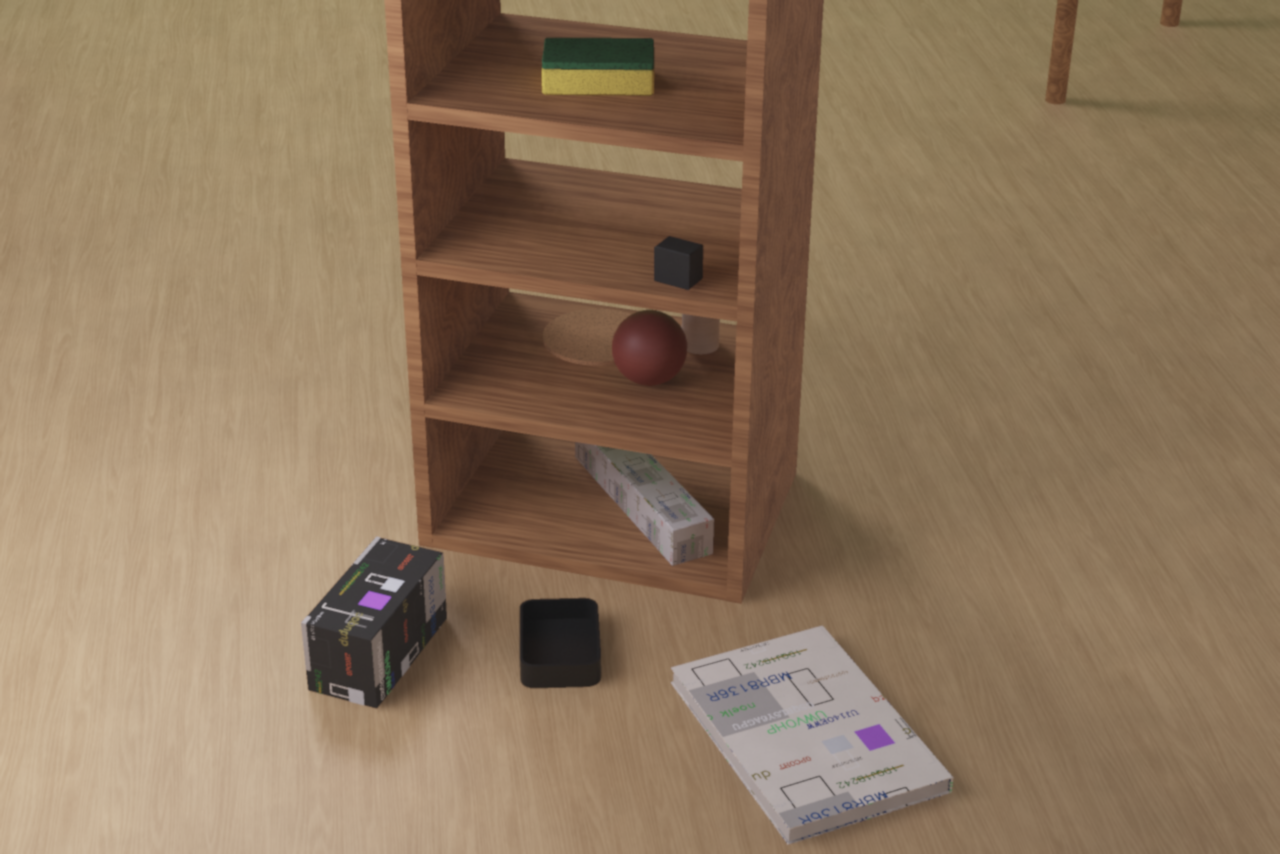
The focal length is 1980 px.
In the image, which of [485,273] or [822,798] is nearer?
[822,798]

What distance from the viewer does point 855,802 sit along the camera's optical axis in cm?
149.0

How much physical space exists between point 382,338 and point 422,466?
407 millimetres

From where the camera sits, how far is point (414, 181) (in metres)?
1.613

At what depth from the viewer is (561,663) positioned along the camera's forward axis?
165.1 centimetres

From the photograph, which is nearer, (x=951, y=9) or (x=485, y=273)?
(x=485, y=273)

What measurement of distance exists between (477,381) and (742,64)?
1.191ft

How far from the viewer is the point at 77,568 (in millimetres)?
1766

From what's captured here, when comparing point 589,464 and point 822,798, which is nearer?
point 822,798

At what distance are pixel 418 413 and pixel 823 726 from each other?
44.9 cm

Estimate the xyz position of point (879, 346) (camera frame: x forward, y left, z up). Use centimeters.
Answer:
(212.2, -25.7, 8.6)

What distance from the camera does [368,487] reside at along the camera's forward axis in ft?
6.172

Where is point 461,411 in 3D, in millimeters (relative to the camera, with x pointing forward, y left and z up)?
(1710, 154, 13)

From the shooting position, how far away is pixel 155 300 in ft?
7.216

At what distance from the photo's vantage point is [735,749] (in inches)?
60.65

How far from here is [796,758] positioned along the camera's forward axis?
1532 mm

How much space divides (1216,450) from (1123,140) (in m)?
0.766
